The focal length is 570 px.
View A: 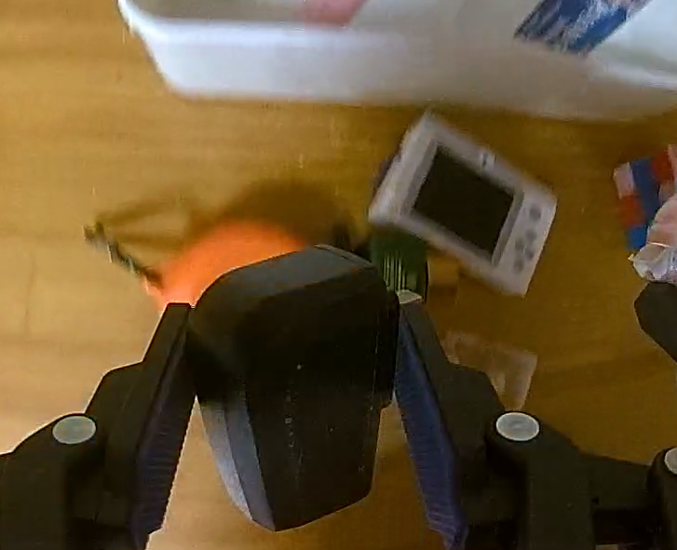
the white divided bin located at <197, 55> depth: 21.3 cm
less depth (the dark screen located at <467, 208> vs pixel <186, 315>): pixel <186, 315>
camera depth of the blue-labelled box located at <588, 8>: 26.0 cm
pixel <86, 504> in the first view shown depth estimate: 6.7 cm
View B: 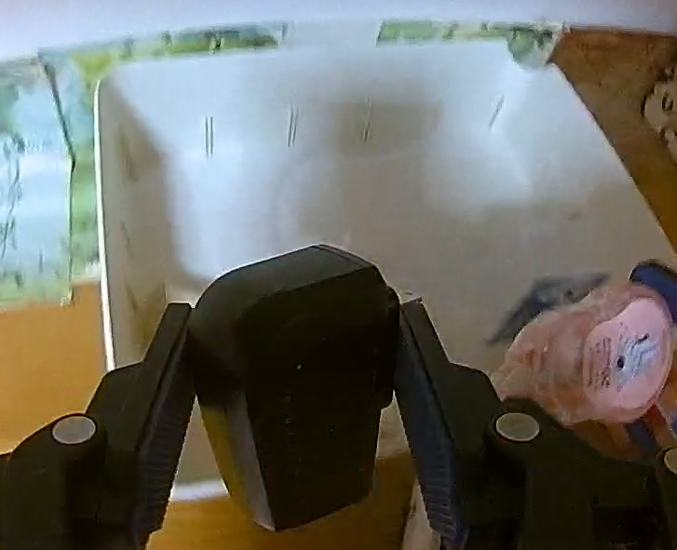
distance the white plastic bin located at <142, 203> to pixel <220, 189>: 5.3 cm
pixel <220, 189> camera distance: 37.3 cm
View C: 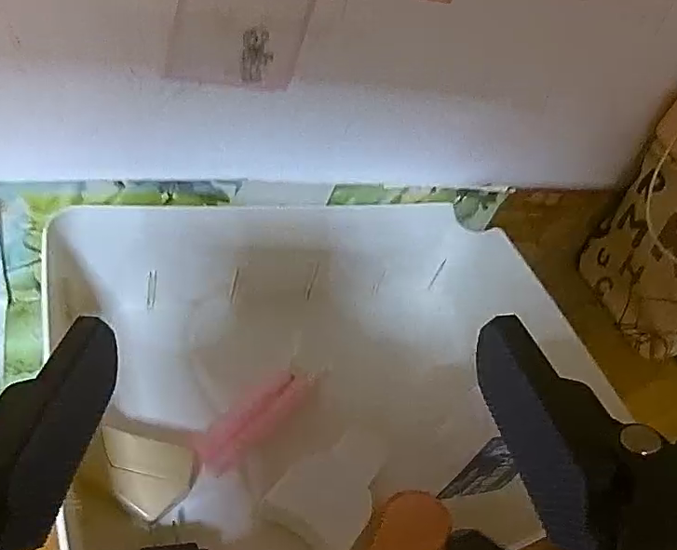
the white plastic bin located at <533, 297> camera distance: 38.3 cm
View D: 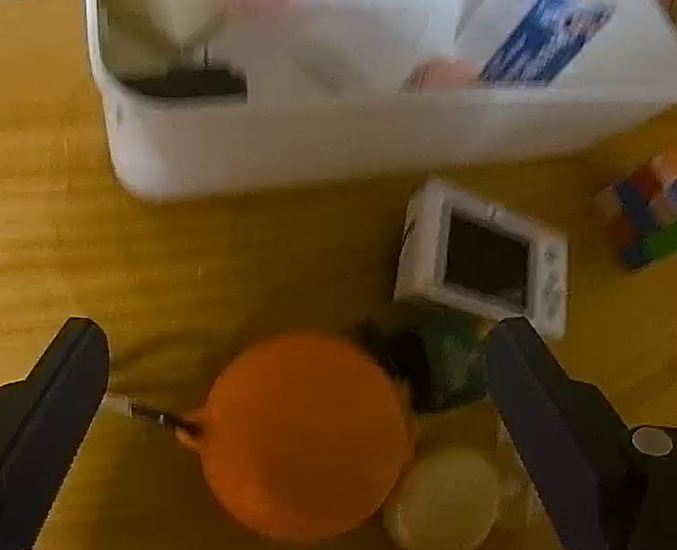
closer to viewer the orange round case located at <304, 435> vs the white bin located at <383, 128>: the orange round case
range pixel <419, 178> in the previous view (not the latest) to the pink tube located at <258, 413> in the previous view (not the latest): 19.1 cm
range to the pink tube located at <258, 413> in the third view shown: 33.2 cm
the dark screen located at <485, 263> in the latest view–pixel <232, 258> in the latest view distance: 11.1 cm
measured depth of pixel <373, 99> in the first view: 27.8 cm
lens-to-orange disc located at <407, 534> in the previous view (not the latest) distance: 30.1 cm
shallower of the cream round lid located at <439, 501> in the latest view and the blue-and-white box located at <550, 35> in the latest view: the cream round lid
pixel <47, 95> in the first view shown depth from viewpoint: 25.6 cm
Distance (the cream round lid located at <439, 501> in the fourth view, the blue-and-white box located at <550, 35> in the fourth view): 23.3 cm
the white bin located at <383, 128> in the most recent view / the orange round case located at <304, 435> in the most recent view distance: 11.4 cm
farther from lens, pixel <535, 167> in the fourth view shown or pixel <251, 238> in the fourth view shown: pixel <535, 167> in the fourth view shown
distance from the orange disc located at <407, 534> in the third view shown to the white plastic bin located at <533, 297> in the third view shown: 18.1 cm
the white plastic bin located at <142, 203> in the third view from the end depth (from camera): 35.5 cm
